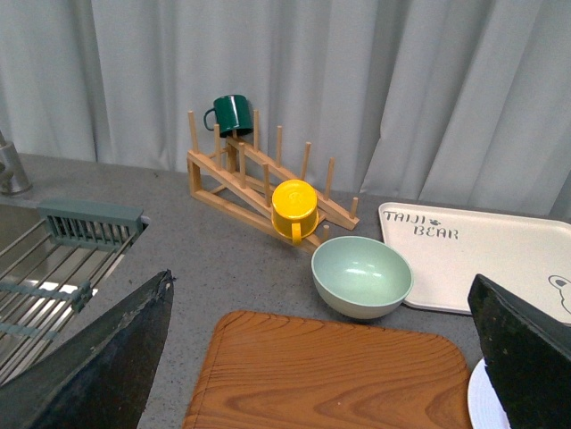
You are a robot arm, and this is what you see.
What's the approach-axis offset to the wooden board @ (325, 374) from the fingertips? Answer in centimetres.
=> 17.8
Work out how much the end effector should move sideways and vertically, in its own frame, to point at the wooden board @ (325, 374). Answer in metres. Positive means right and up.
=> (0.035, -0.281)
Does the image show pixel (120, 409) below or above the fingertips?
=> below
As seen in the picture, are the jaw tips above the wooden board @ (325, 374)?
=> yes
